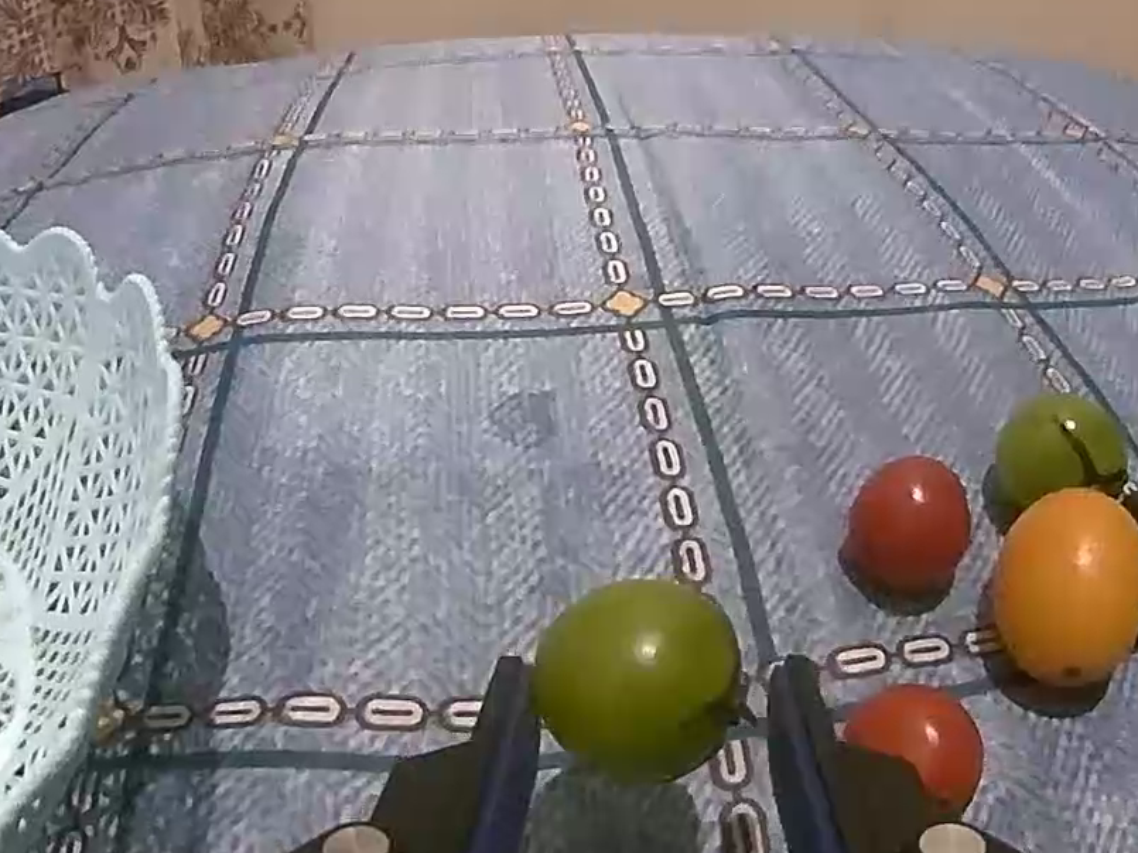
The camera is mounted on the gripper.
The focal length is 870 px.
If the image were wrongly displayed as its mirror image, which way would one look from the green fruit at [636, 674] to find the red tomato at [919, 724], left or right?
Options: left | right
left
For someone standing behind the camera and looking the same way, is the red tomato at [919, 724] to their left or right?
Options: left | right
right
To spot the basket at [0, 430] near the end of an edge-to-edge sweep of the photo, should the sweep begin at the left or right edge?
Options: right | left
right
